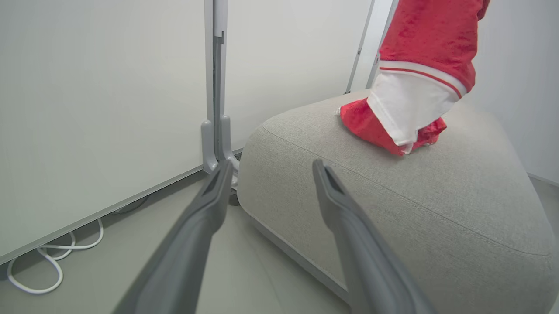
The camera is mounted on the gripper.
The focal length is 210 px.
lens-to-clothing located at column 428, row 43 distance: 11.8 inches.
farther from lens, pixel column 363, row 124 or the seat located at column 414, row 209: Pixel column 363, row 124.
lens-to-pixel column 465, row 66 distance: 11.3 inches.
